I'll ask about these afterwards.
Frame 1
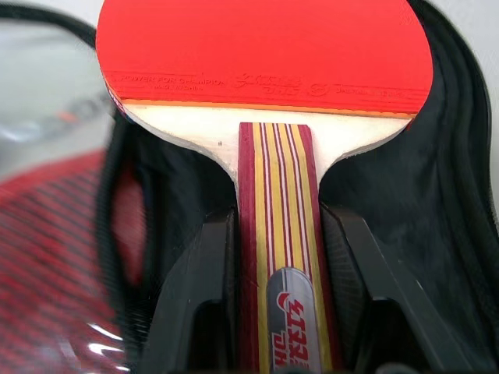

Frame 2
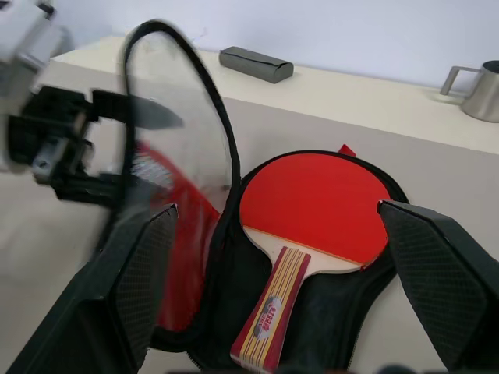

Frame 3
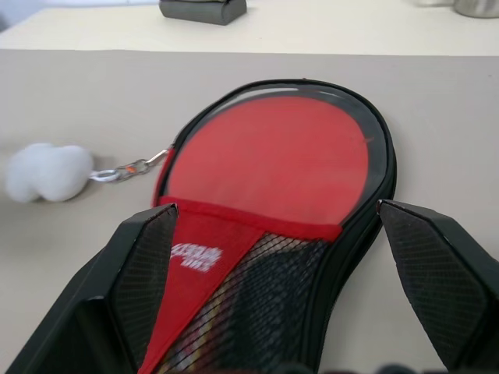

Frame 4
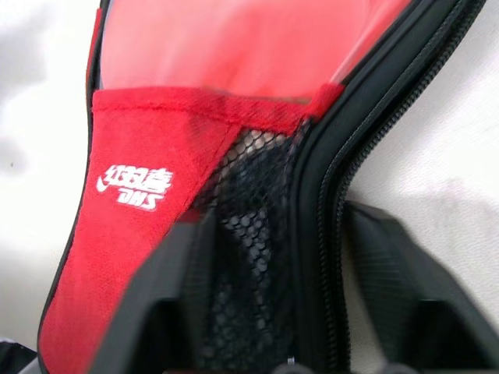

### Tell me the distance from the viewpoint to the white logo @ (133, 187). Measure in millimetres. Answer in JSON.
{"value_mm": 104}

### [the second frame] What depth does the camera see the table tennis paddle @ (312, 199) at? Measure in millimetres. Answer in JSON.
{"value_mm": 323}

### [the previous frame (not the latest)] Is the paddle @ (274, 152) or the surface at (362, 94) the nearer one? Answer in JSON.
{"value": "paddle @ (274, 152)"}

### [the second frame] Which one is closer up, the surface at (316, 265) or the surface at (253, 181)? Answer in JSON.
{"value": "surface at (316, 265)"}

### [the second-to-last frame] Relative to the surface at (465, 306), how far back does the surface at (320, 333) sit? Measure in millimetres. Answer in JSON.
{"value_mm": 92}

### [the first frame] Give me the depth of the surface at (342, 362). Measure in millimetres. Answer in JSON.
{"value_mm": 69}

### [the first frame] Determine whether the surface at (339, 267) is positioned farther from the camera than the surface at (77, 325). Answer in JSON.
{"value": false}

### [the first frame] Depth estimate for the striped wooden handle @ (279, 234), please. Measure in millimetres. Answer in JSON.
{"value_mm": 80}

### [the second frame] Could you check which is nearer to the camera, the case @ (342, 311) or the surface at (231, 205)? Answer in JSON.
{"value": "case @ (342, 311)"}

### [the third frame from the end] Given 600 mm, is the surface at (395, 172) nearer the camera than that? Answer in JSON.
{"value": true}

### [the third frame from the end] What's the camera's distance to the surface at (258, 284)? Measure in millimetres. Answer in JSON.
{"value_mm": 253}

